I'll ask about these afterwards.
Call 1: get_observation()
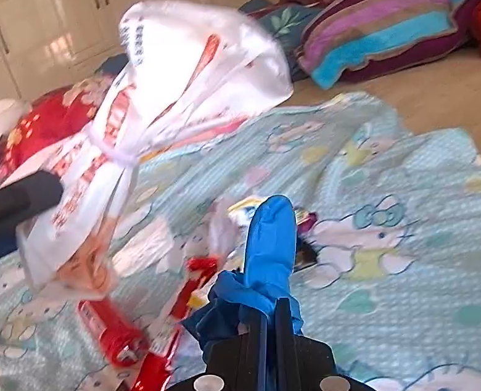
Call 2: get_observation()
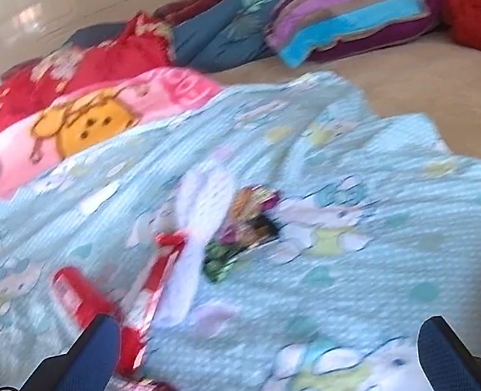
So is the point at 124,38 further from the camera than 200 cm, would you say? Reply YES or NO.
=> NO.
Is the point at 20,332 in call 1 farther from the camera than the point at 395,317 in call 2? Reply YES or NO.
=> YES.
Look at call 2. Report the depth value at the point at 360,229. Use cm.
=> Approx. 30.8 cm.
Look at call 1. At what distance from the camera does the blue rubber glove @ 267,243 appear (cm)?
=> Approx. 13.9 cm.
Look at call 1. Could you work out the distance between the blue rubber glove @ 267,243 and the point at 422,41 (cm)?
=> Approx. 74.1 cm.
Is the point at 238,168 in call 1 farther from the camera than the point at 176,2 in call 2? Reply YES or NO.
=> NO.
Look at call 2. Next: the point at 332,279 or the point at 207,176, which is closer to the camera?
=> The point at 332,279.
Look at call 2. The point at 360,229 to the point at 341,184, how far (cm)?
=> Approx. 6.4 cm.
